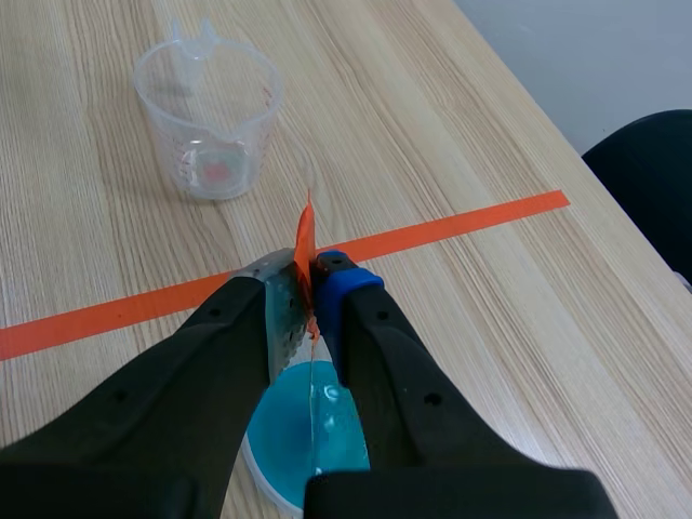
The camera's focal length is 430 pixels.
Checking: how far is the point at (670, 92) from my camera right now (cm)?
84.5 centimeters
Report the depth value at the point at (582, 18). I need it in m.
0.783 meters
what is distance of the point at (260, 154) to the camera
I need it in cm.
30.0 centimeters
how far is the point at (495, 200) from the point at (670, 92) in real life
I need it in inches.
28.6 inches
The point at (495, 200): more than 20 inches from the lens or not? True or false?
false
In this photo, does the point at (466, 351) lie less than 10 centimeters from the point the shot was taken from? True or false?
false
